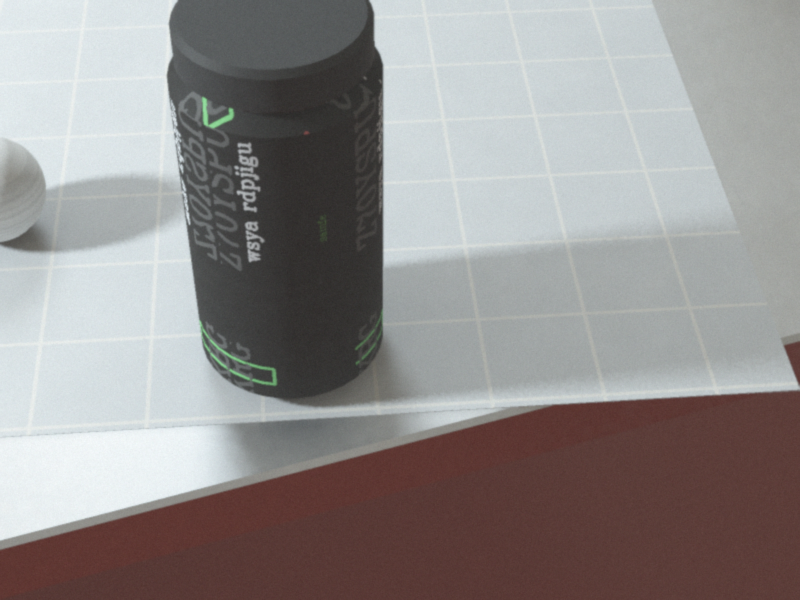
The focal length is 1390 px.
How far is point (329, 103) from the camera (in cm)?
39.2
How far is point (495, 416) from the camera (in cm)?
47.3
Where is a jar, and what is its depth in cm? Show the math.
Position in the image: (282, 187)
Opposite edges: (183, 199), (382, 199)
Size in the image = 382 - 183 = 199 px
Real size ≈ 6.1 cm
Depth = focal length * real size / size in the image = 1390 * 6.1 / 199 = 42.6 cm
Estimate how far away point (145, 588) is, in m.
1.222
